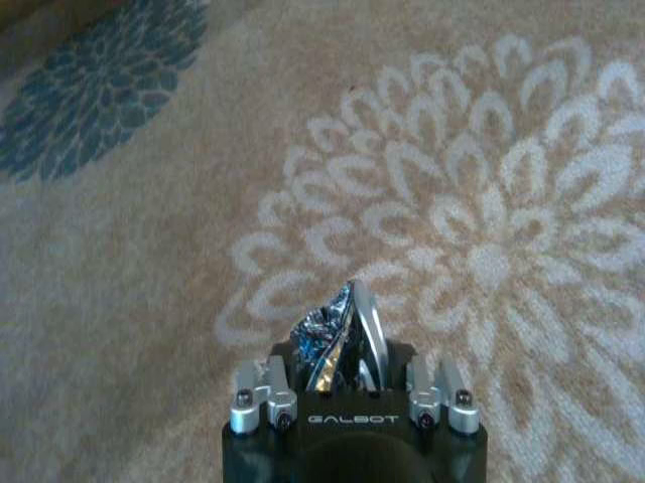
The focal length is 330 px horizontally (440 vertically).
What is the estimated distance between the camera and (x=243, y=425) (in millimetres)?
127
